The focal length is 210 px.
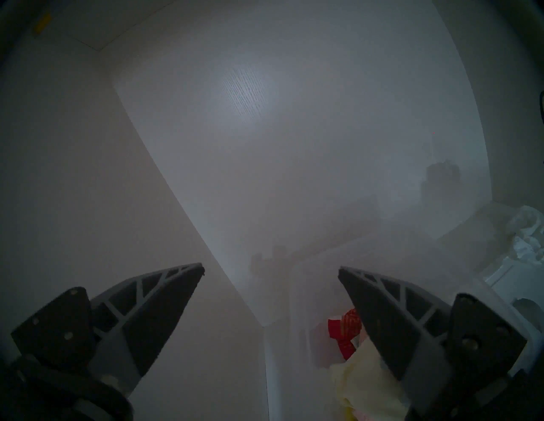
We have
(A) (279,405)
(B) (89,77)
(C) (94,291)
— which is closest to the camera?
(C) (94,291)

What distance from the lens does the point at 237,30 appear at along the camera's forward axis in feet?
1.41

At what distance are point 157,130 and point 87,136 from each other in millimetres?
191

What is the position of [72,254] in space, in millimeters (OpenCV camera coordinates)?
(-231, 52, 202)

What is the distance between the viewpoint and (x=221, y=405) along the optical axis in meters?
0.30

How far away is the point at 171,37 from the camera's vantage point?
0.42m

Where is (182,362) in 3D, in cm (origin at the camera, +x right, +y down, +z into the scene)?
(-13.5, 23.5, 28.1)

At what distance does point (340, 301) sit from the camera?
2.021 feet

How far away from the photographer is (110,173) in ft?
1.07

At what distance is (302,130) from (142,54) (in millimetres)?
438

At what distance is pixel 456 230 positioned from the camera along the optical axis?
0.61 metres

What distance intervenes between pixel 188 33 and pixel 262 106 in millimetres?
252

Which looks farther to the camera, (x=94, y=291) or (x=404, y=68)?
(x=404, y=68)

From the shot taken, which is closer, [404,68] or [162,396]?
[162,396]

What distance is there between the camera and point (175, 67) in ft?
1.44

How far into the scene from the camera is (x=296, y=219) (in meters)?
0.57

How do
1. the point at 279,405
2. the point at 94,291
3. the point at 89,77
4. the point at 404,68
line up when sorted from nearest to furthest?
the point at 94,291
the point at 89,77
the point at 279,405
the point at 404,68

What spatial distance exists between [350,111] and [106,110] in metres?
0.57

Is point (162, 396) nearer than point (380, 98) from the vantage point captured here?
Yes

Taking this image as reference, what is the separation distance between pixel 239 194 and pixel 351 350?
1.507 ft

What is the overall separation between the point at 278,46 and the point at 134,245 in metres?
0.52

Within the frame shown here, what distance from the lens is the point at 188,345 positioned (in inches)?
12.44

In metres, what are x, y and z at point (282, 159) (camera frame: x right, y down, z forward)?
(0.031, -0.127, 0.522)
